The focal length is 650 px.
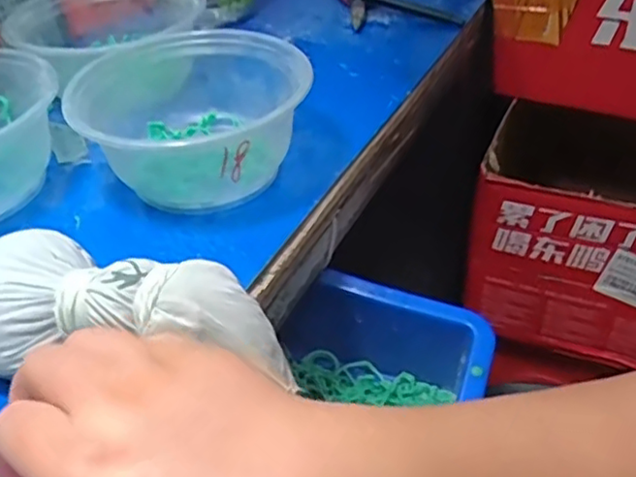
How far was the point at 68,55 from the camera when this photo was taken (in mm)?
412

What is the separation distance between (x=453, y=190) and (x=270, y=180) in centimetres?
28.9

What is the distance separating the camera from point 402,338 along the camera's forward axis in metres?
0.420

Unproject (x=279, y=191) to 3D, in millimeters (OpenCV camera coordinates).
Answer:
(-22, -28, 383)

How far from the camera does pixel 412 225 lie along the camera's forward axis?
0.649 metres

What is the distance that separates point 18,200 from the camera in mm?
381

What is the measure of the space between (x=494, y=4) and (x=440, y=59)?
0.426ft

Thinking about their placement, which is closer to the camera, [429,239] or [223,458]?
[223,458]

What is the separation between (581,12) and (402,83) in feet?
0.678

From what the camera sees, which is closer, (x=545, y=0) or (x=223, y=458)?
(x=223, y=458)

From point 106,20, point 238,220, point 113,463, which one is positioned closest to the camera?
point 113,463

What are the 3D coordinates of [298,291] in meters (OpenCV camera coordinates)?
(-0.011, 0.030, 0.375)

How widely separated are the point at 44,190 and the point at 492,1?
42.8cm

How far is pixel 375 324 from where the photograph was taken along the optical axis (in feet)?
1.379

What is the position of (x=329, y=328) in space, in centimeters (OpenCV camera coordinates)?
(0.7, 6.0, 43.6)

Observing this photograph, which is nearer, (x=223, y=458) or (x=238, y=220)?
(x=223, y=458)

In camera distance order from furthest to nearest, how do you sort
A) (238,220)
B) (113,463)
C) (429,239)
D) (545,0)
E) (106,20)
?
(429,239) → (545,0) → (106,20) → (238,220) → (113,463)

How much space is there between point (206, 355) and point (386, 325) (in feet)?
0.671

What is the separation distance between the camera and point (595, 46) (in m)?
0.582

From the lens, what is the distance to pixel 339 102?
0.463 meters

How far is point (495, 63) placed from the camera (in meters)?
0.627

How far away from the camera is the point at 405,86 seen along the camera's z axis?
0.470 meters

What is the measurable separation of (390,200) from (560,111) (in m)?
0.189
